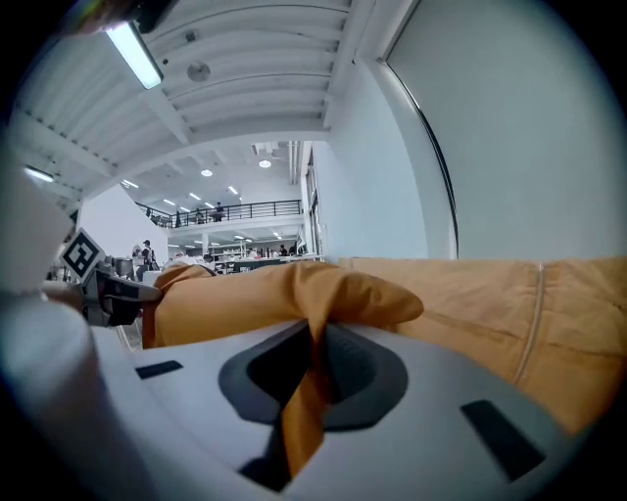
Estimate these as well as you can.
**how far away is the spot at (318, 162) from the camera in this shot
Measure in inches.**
102.6 inches

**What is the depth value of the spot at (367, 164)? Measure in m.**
0.992 meters

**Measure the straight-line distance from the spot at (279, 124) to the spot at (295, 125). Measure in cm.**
20.8 centimeters

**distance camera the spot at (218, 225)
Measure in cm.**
514.5 centimeters

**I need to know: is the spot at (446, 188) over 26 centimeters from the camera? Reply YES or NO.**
YES

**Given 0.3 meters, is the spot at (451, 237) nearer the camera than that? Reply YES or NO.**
NO

